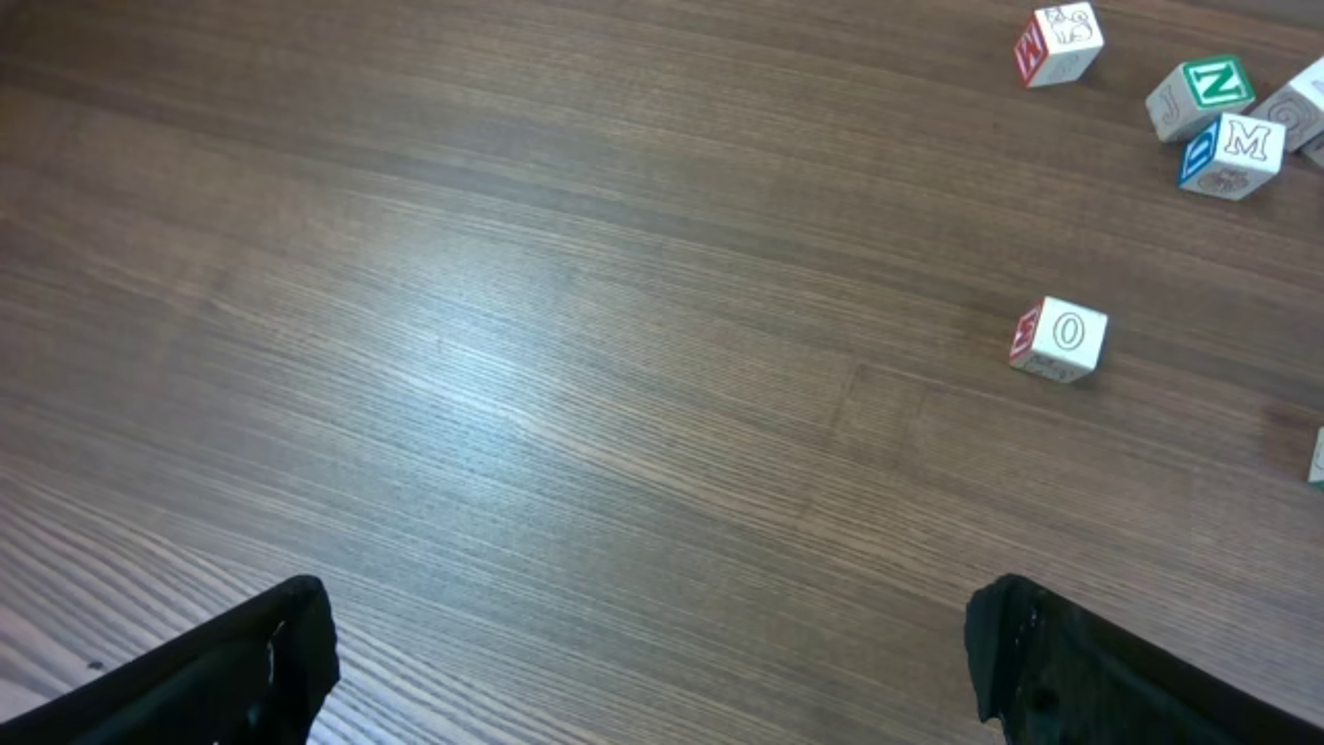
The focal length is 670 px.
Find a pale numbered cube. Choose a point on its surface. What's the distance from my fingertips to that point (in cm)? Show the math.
Where the fingertips would meet: pixel (656, 612), depth ≈ 9.5 cm
Pale numbered cube: pixel (1207, 90), depth ≈ 36.4 cm
Ahead = object depth - fingertip depth = 36.4 - 9.5 = 26.9 cm
Right of the fingertips ≈ 29.9 cm
Down from the fingertips ≈ -18.9 cm
Straight-line distance = √(ahead² + right² + down²) = √(26.9² + 29.9² + (-18.9)²) = 44.4 cm
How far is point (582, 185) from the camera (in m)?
0.405
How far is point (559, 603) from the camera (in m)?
0.339
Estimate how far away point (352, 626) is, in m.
0.341
